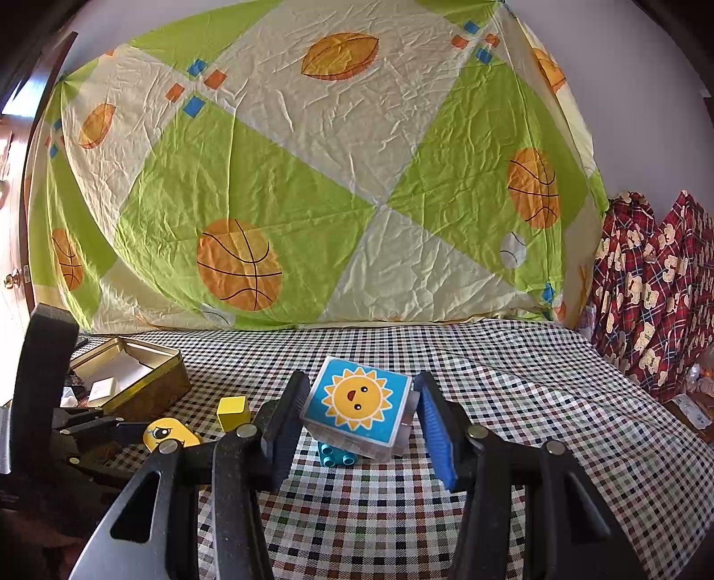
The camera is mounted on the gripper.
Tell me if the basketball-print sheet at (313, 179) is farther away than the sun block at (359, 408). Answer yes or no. yes
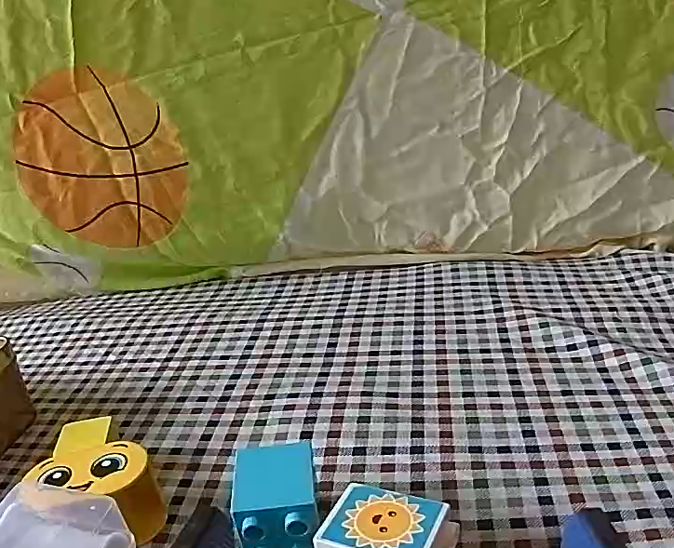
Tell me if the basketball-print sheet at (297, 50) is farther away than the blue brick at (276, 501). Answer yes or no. yes
